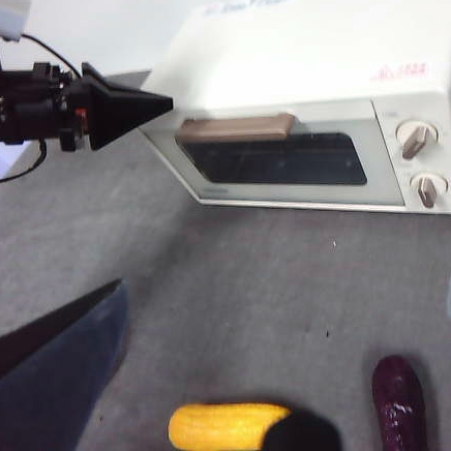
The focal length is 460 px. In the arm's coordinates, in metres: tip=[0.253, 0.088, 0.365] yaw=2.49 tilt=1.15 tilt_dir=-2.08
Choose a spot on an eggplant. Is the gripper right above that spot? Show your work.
Eggplant: pixel (399, 406)
Where the gripper would land: below the picture
Gap right in the picture: about -0.001 m
Gap up in the picture: about 0.075 m
Picture right, in the arm's axes = (cos(yaw), sin(yaw)) = (cos(2.49), sin(2.49)) = (-0.795, 0.606)
Picture up, in the arm's axes = (-sin(yaw), cos(yaw)) = (-0.606, -0.795)
Move = gap right * picture right + gap up * picture up = -0.001 * (-0.795, 0.606) + 0.075 * (-0.606, -0.795) = (-0.045, -0.060) m
New position = tip + move = (0.253, 0.088) + (-0.045, -0.060) = (0.208, 0.028) m
Length of the move = sqrt((-0.045)^2 + (-0.060)^2) = 0.075 m
Lined up (within 0.02 m)? 0.075 >= 0.02, so no
